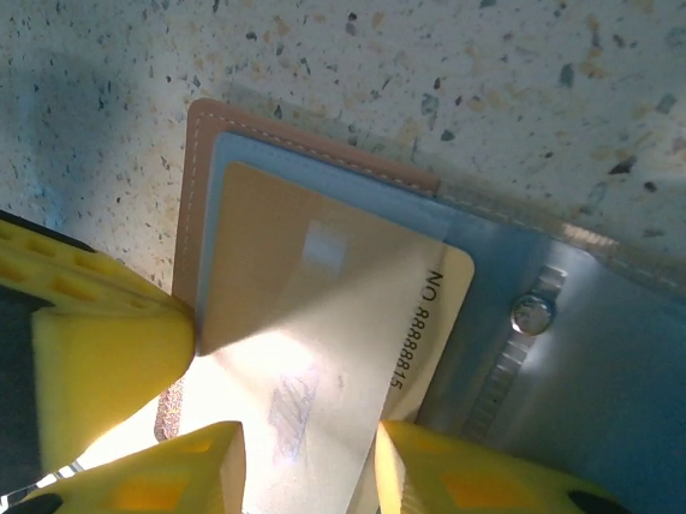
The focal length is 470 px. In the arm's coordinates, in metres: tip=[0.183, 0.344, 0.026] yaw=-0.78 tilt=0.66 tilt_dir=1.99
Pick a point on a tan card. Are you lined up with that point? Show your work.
Tan card: at (314, 302)
Where the gripper would land, going straight down: (340, 420)
Gap right in the image: about -0.006 m
Gap up in the image: about 0.025 m
Image right, in the arm's axes = (cos(yaw), sin(yaw)) = (cos(-0.78), sin(-0.78)) = (0.711, -0.703)
Image up, in the arm's axes = (-sin(yaw), cos(yaw)) = (0.703, 0.711)
Move = gap right * image right + gap up * image up = -0.006 * (0.711, -0.703) + 0.025 * (0.703, 0.711) = (0.013, 0.022) m
Goal = tip + move = (0.183, 0.344) + (0.013, 0.022) = (0.196, 0.366) m
Length of the move = sqrt(0.013^2 + 0.022^2) = 0.026 m
Lined up (within 0.02 m)? 0.026 >= 0.02, so no
